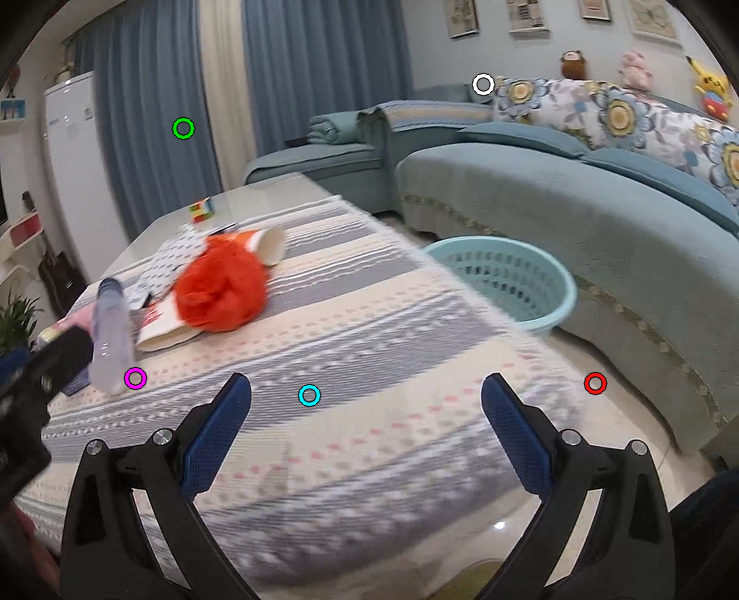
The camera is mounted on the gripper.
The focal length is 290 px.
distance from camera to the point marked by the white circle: 56.4 in.
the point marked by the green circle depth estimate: 63.0 in.
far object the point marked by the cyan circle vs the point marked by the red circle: The point marked by the red circle.
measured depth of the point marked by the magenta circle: 8.0 in.
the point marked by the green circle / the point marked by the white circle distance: 90.4 in.
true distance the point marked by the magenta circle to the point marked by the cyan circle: 7.6 in.
